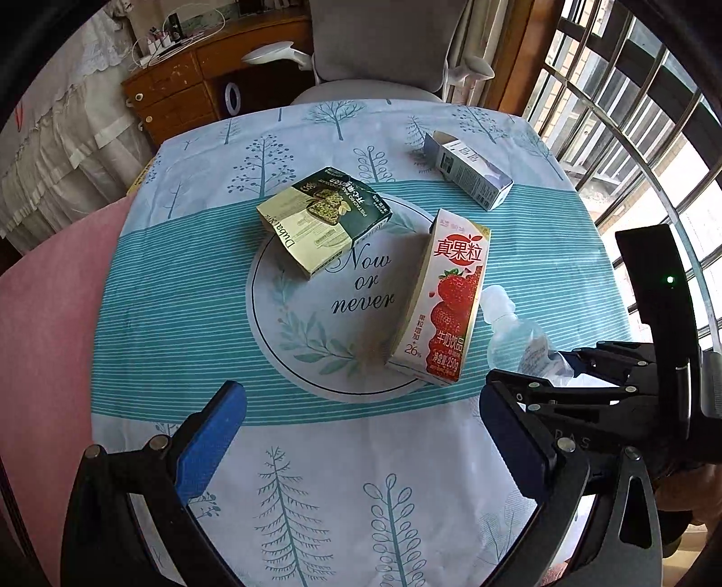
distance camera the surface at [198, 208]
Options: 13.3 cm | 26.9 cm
26.9 cm
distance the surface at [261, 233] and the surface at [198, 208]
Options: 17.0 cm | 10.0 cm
10.0 cm
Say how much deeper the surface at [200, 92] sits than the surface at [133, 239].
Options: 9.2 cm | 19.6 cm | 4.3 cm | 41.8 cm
41.8 cm
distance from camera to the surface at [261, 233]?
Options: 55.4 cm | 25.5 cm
25.5 cm
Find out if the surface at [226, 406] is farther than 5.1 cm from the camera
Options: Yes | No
Yes
